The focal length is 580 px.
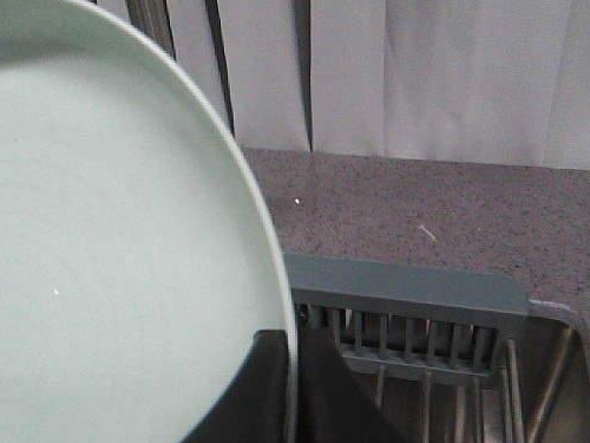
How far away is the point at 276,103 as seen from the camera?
0.56m

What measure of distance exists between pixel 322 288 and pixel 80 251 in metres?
0.29

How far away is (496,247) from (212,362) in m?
0.36

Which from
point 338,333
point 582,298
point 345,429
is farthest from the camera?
point 338,333

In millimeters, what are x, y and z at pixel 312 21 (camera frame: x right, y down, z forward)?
(14, -169, 499)

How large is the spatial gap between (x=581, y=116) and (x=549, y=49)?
0.07 m

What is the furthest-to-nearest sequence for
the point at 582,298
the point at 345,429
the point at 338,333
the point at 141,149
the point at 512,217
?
the point at 512,217
the point at 338,333
the point at 582,298
the point at 141,149
the point at 345,429

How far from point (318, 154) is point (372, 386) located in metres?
0.24

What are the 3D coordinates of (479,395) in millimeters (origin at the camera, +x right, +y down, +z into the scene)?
(129, 122, 411)

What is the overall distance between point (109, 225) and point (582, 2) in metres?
0.44

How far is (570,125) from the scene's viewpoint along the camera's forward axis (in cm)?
51.2

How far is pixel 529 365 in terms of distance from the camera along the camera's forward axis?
414 mm

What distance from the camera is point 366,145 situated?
56.9 cm

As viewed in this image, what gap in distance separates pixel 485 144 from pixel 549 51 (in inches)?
3.86

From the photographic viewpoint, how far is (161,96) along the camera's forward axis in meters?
0.14

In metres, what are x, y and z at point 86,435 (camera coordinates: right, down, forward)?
(-0.052, 0.054, 0.148)

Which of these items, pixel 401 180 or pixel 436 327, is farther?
pixel 401 180

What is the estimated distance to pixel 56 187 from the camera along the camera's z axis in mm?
158

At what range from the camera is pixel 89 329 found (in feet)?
0.50

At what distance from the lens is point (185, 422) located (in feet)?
0.46

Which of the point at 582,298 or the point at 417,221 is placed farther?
the point at 417,221

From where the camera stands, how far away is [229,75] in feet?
1.82

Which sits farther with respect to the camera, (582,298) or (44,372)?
(582,298)
